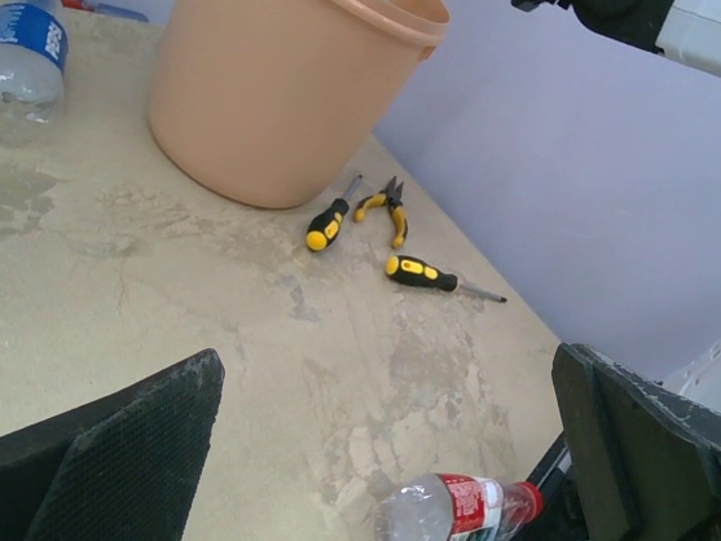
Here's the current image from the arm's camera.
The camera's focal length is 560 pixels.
Operator: Tell me the sideways distance I'd have to cover to line up with the orange bin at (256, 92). Answer in inches.
Robot: left 5.4 inches
Operator: In the left-right direction, how far is the red-labelled bottle from the fingers (inches)?
Robot: right 1.0 inches
Operator: Tell me how much farther the gripper must advance to line up with the orange bin. Answer in inches.
Robot: approx. 13.6 inches
Operator: How far does the hand need to go straight ahead to be even with the red-labelled bottle (inches)?
Robot: approx. 1.6 inches
